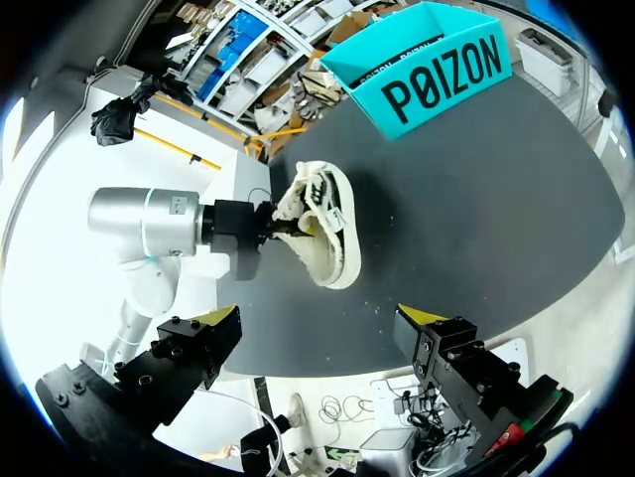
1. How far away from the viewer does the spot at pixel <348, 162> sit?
46.7 centimeters
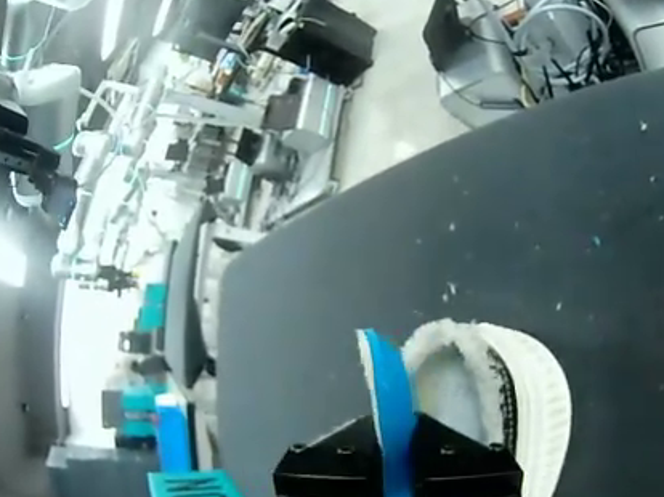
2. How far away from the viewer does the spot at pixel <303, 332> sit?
32.4 centimeters
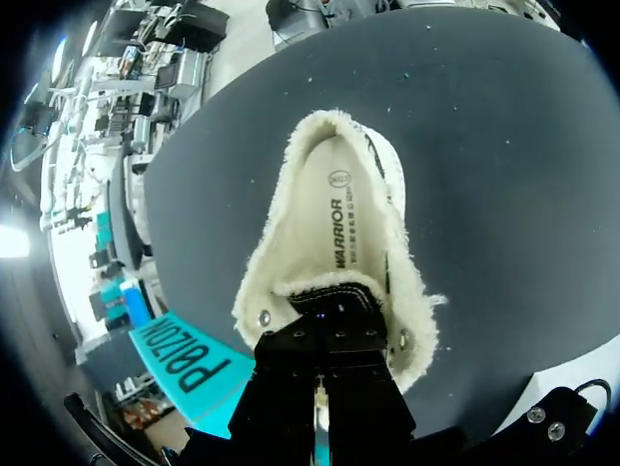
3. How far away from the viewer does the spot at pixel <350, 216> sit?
13.4 centimeters
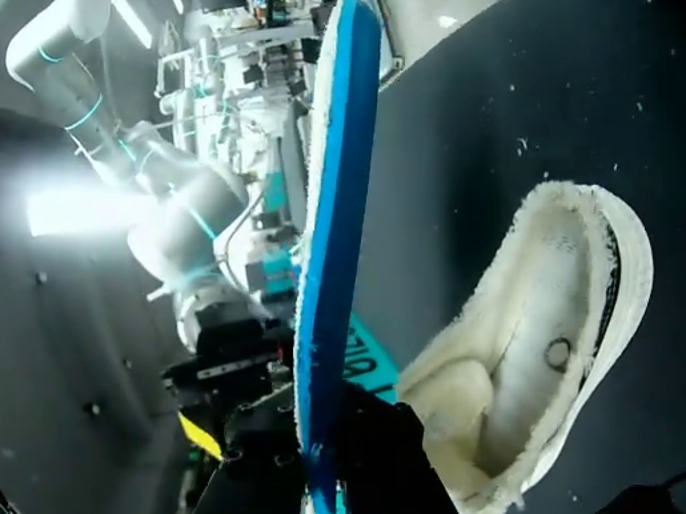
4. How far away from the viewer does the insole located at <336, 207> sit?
5.6 centimeters
